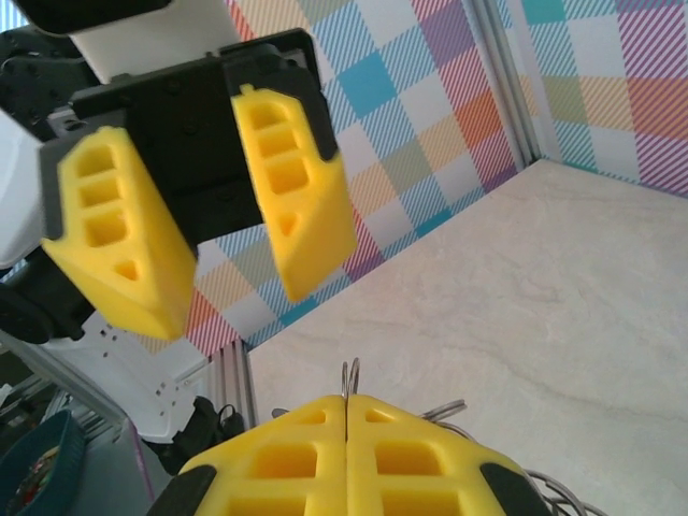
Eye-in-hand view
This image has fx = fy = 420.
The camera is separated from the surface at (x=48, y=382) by 45.5 inches.
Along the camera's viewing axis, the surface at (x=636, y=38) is 21.3 inches out.
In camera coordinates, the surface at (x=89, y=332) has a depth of 16.6 inches.
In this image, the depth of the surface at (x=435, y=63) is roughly 30.6 inches.
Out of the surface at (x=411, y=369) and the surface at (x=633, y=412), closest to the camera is the surface at (x=633, y=412).
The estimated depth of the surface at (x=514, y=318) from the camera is 22.7 inches.
